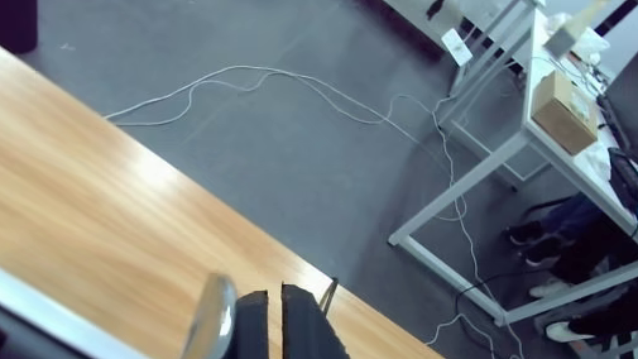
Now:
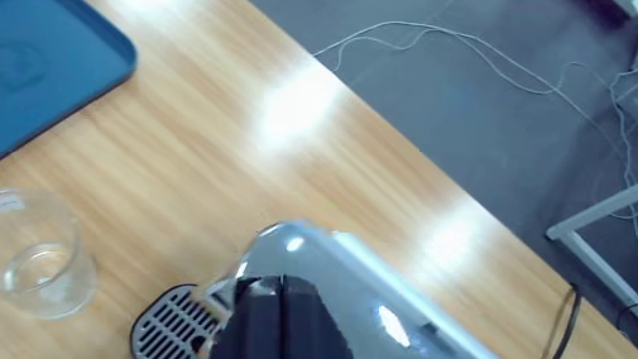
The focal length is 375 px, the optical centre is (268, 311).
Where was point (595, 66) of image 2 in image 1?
[419, 97]
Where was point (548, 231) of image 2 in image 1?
[390, 239]
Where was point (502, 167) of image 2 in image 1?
[346, 188]
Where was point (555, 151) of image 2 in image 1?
[389, 171]
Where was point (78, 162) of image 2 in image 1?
out of view
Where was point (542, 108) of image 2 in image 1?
[376, 135]
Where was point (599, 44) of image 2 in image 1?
[421, 78]
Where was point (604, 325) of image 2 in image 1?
[359, 306]
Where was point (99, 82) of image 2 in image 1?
out of view
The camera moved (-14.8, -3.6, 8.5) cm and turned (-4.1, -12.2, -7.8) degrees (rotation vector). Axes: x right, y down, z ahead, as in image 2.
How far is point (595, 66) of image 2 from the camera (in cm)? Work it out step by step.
Match in image 1: (419, 97)
Lens distortion: too large to triangulate
Depth ≈ 211.8 cm
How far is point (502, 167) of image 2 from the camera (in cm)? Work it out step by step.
Match in image 1: (346, 188)
Lens distortion: small
Without the rotation = (346, 188) rotated by (4.1, 12.2, 7.8) degrees = (458, 165)
Shift in x = 458 - 502 = -44 px
Pixels from centre = 458 - 268 = 190 px
Depth = (focal length * move right - pixels from centre * move ahead) / shift = (375 * (-14.8) - 190 * 8.5) / (-44) = (-5550 - 1615) / (-44) = -7165 / (-44) = 162.8 cm
